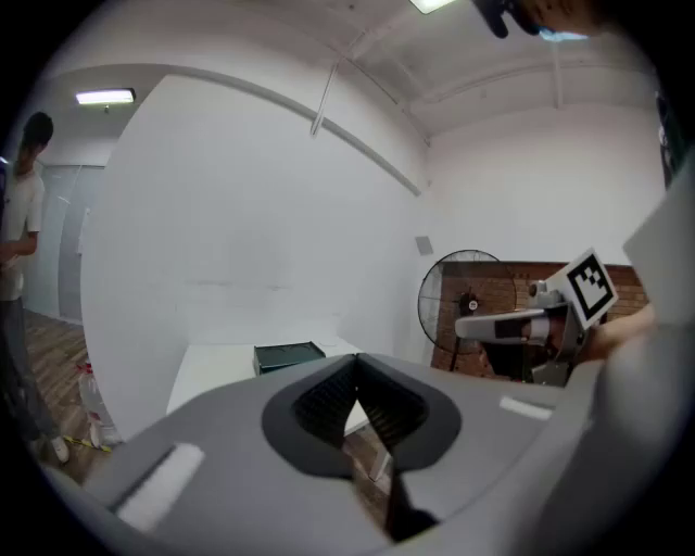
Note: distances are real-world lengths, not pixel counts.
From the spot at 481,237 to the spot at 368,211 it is 1115 millimetres.
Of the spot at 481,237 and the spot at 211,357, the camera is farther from the spot at 481,237.
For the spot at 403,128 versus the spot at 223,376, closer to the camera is the spot at 223,376.
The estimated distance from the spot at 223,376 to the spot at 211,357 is 137 millimetres.
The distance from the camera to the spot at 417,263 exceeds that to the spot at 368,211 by 494 millimetres.
